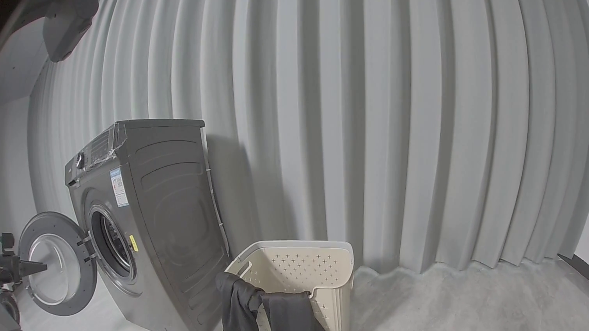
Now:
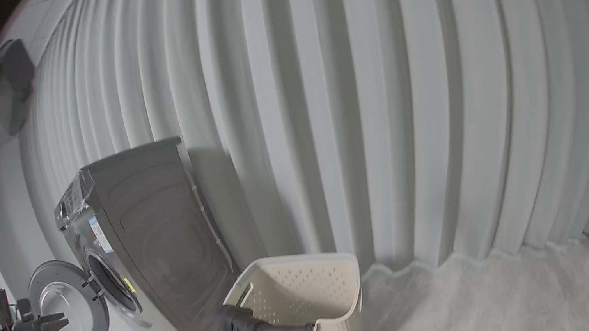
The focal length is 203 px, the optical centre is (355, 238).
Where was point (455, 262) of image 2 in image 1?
[436, 271]
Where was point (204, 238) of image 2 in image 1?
[208, 218]
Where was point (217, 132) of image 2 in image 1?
[235, 125]
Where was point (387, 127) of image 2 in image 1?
[387, 141]
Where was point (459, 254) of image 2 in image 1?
[440, 264]
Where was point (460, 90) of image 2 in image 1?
[452, 118]
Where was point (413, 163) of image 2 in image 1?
[406, 176]
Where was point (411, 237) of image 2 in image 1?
[398, 243]
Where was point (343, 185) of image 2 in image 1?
[343, 187]
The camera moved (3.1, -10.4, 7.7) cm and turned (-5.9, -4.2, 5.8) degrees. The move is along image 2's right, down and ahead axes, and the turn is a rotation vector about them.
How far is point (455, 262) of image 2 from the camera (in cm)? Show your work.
In image 1: (436, 271)
Lens distortion: too large to triangulate
Depth by eye ~ 101.6 cm
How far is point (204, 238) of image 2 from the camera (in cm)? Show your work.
In image 1: (208, 218)
Lens distortion: too large to triangulate
Depth by eye ~ 69.5 cm
